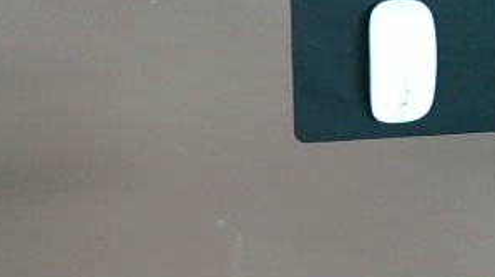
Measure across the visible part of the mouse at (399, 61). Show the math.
Actual size: about 6.0 cm
Endpoints: (369, 61), (436, 61)
Apparent size = 436 - 369 = 67 px
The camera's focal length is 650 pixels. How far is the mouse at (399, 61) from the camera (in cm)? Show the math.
Depth = focal length * actual size / apparent size = 650 * 6.0 / 67 = 58.2 cm
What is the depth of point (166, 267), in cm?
61.5
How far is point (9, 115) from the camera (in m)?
0.584
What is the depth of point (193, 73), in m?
0.581
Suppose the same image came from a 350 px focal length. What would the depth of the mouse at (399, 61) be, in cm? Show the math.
Depth = focal length * actual size / apparent size = 350 * 6.0 / 67 = 31.3 cm
